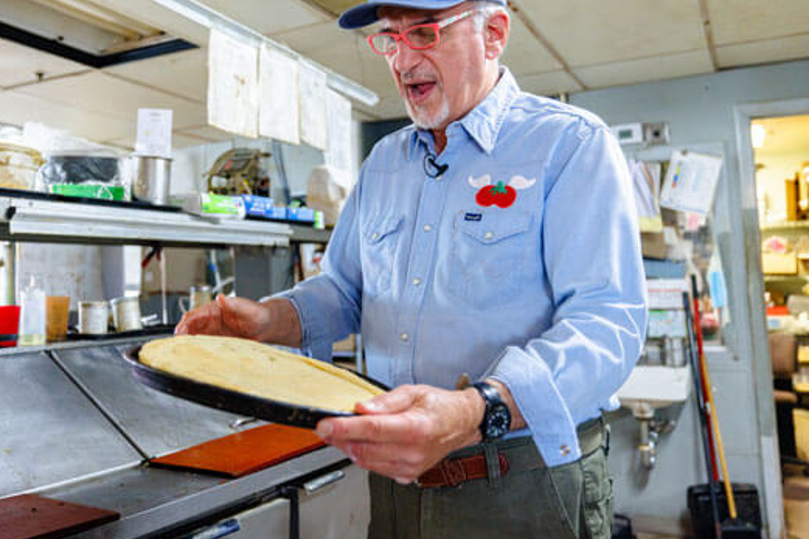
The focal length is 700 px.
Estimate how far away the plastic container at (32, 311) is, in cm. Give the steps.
Opposite edges: (34, 277), (31, 346)
Real size ≈ 24.0 cm
Size in pixels = √((34 - 31)² + (346 - 277)²) = 69 px
Depth = focal length × real size / size in pixels = 700 × 24.0 / 69 = 243.5 cm
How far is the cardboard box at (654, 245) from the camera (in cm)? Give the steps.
Opposite edges: (641, 246), (667, 246)
Real size ≈ 16.4 cm
Size in pixels = 667 - 641 = 26 px
Depth = focal length × real size / size in pixels = 700 × 16.4 / 26 = 441.5 cm
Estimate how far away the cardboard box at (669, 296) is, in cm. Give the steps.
Opposite edges: (646, 289), (687, 289)
Real size ≈ 25.4 cm
Size in pixels = 687 - 646 = 41 px
Depth = focal length × real size / size in pixels = 700 × 25.4 / 41 = 433.7 cm
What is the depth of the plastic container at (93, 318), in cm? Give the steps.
Opposite edges: (93, 301), (93, 336)
Real size ≈ 13.2 cm
Size in pixels = 336 - 301 = 35 px
Depth = focal length × real size / size in pixels = 700 × 13.2 / 35 = 264.0 cm
